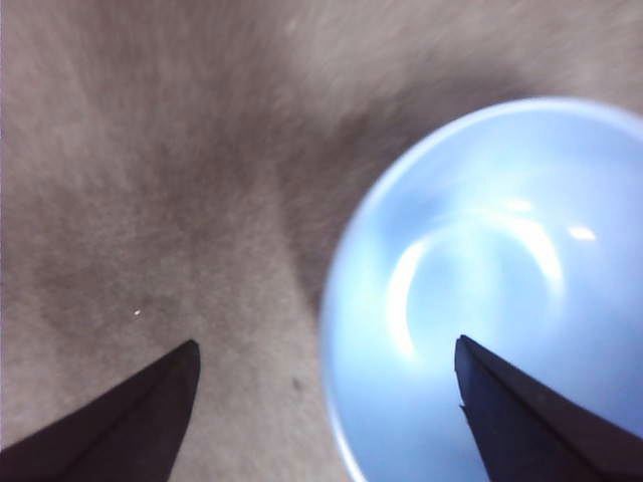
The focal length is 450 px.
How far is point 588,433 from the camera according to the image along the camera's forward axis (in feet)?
0.248

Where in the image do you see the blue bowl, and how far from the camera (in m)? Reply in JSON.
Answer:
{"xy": [492, 291], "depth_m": 0.175}

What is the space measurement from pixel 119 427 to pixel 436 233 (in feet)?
0.396

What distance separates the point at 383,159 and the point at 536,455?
12.1 centimetres

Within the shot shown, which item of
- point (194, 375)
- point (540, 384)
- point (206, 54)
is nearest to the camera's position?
point (540, 384)

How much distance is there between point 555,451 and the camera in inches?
3.01

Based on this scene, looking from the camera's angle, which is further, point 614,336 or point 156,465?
point 614,336

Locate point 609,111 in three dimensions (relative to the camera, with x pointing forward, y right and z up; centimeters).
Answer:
(13.6, 8.3, 3.9)

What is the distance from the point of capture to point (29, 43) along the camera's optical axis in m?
0.160

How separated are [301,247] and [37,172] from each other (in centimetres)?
9.6

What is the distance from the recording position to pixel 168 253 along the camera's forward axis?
0.546 ft

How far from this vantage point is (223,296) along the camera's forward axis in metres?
0.169

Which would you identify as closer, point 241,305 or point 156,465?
point 156,465

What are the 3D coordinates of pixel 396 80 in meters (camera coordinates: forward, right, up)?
(0.180, 0.026, 0.063)

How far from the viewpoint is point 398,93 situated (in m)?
0.180

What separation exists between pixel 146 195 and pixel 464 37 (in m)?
0.139

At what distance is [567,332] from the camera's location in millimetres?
176

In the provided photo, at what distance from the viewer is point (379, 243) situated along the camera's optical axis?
0.151 m
